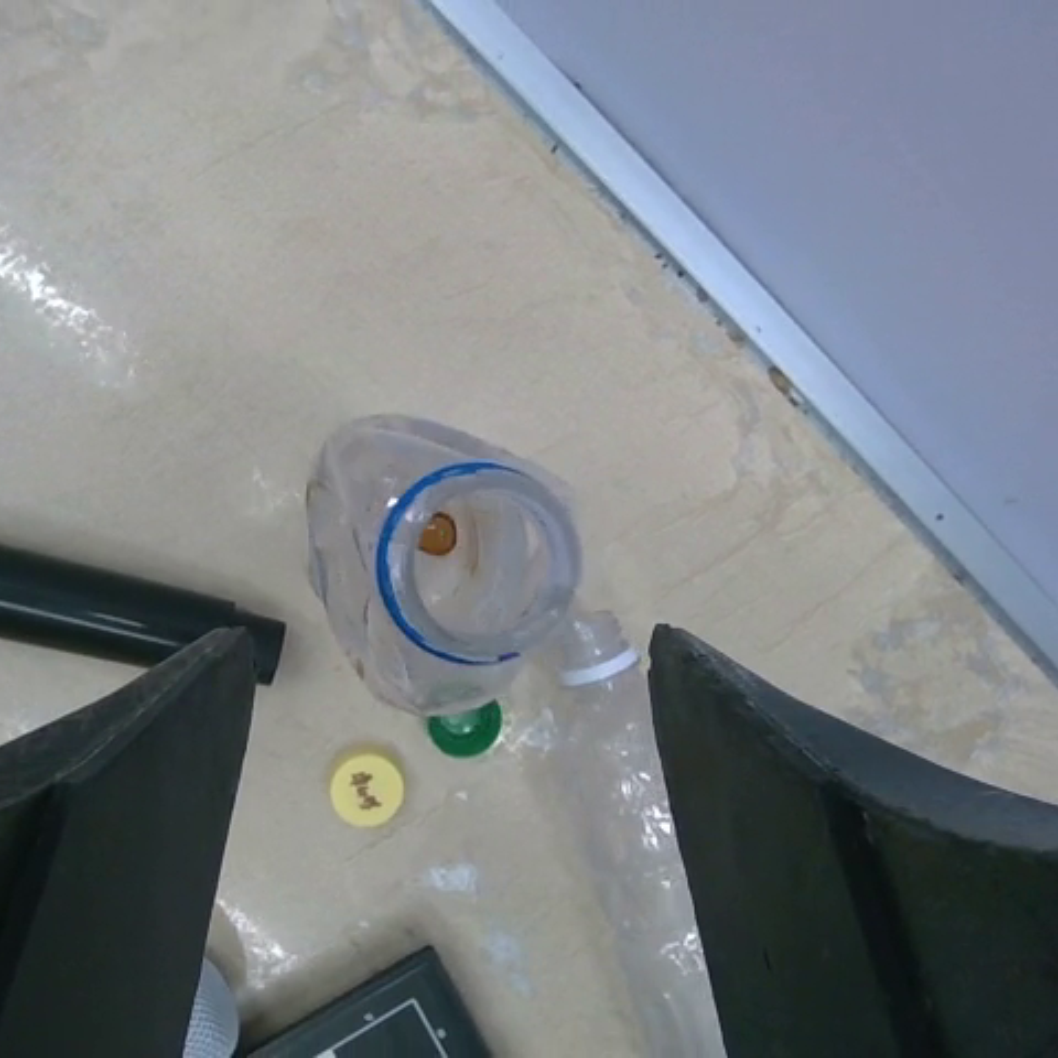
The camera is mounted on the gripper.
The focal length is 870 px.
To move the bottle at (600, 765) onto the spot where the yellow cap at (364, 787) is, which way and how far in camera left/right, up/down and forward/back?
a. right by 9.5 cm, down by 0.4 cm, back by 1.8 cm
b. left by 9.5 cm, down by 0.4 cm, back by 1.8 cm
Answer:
b
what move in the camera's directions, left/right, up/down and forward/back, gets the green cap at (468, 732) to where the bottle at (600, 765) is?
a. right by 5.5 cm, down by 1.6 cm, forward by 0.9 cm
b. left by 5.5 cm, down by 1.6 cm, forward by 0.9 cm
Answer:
a
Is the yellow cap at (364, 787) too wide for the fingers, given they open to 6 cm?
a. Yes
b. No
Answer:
b
